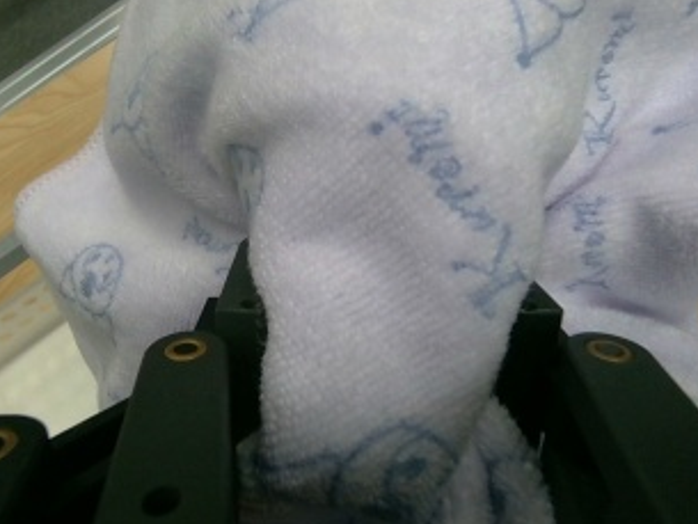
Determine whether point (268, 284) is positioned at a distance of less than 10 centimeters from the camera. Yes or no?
yes
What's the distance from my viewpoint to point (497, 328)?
about 7.3 centimeters
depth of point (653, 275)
about 9.5 centimeters
